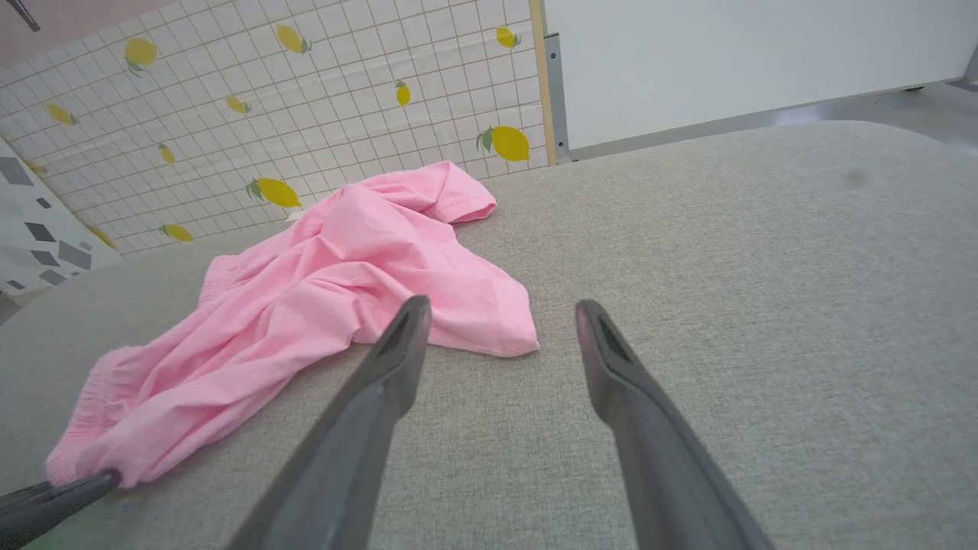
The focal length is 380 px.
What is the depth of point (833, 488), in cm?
13.6
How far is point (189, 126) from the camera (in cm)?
82.4
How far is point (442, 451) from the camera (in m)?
0.178
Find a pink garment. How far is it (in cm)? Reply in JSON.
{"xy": [303, 296], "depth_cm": 22.9}
